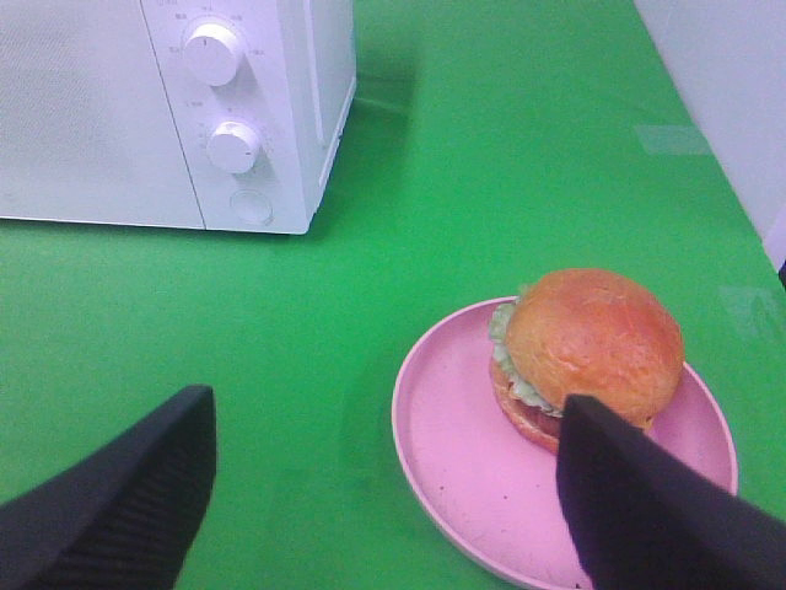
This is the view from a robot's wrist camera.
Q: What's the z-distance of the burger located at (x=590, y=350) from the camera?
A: 0.326 m
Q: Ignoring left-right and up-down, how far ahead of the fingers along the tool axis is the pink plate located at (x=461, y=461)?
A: 0.217 m
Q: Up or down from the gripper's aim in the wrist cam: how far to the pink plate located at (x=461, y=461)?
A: down by 0.176 m
